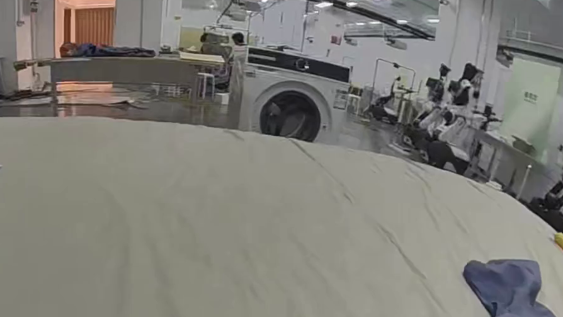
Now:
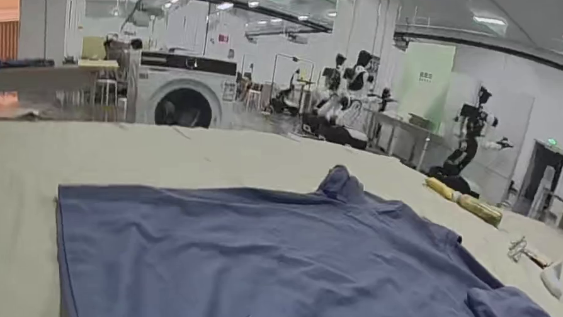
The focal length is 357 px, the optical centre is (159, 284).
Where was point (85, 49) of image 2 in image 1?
[182, 40]
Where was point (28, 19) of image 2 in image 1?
[123, 7]
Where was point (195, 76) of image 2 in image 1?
[305, 79]
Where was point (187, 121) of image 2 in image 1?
[293, 127]
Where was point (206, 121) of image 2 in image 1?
[314, 129]
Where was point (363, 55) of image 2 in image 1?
[469, 69]
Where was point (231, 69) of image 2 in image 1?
[343, 74]
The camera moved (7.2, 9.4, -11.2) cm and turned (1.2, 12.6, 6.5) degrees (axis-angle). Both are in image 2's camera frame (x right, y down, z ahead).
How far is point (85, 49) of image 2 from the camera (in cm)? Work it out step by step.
Match in image 1: (182, 40)
Lens distortion: too large to triangulate
Depth by eye ~ 600.0 cm
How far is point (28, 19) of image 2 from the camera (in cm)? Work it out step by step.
Match in image 1: (123, 7)
Lens distortion: too large to triangulate
Depth by eye ~ 494.2 cm
